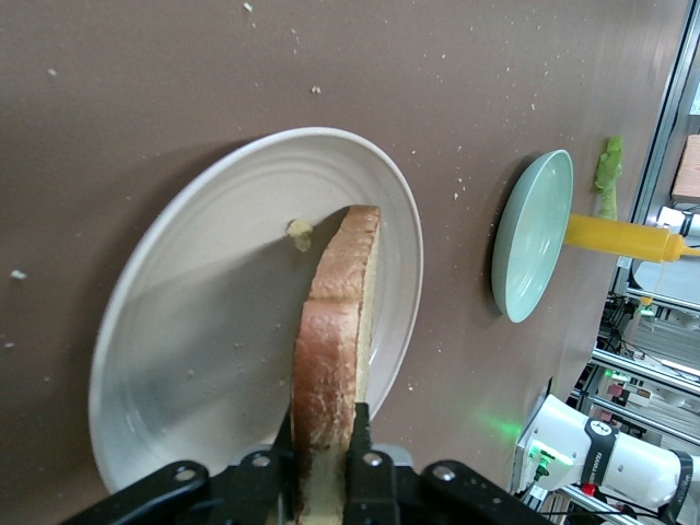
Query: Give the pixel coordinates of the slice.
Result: [334, 349]
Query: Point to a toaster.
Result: This photo doesn't show any toaster.
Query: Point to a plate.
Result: [186, 360]
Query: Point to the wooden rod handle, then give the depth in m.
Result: I don't see the wooden rod handle anywhere in the frame.
